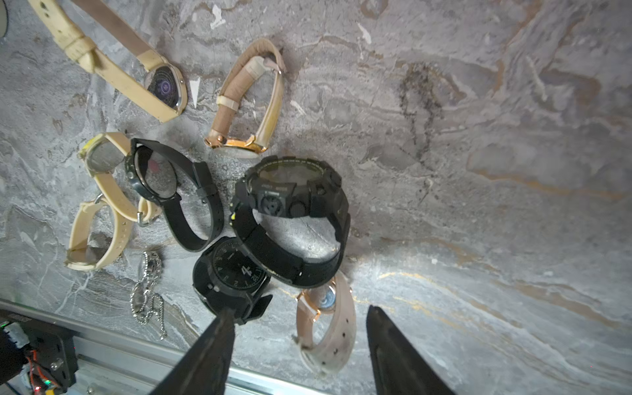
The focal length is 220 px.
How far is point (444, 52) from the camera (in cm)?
12.2
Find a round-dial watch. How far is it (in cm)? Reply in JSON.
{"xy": [231, 281], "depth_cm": 14.6}
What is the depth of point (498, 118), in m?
0.12
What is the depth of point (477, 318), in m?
0.14
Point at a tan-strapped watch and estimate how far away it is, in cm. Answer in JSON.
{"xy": [253, 65], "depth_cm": 14.3}
